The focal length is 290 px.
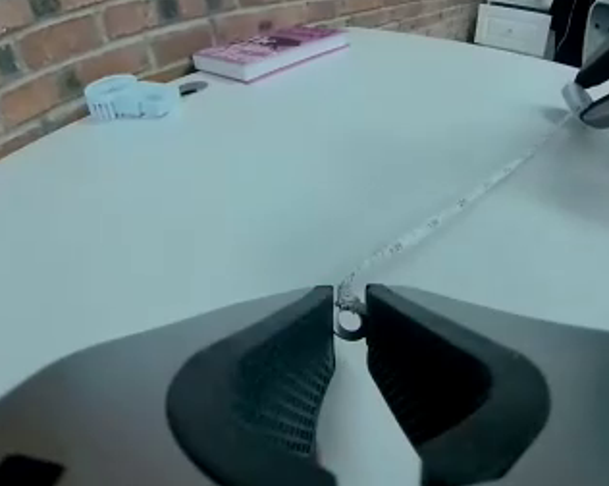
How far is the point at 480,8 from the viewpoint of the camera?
3.207 ft

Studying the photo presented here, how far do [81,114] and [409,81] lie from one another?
1.537ft

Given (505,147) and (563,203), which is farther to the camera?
(505,147)

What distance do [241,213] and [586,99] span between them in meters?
0.359

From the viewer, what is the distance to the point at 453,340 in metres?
0.078

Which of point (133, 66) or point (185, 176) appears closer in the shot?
point (185, 176)

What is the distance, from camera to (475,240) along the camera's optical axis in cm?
16.0

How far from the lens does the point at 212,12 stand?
0.384 meters

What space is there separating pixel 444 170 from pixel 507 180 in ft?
0.166

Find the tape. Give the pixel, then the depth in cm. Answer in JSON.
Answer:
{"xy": [453, 205], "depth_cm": 17.9}

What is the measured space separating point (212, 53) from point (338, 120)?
282 mm

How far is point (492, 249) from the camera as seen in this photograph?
15.4 centimetres

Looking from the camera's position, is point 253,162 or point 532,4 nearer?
point 253,162

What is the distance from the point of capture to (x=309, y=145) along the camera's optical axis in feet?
0.795

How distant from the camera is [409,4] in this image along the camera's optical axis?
2.500 feet

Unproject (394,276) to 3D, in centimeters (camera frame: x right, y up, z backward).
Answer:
(4.7, -1.9, -15.5)

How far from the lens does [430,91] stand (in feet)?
0.961

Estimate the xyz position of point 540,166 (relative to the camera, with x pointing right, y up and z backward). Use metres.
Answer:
(0.194, 0.051, -0.189)
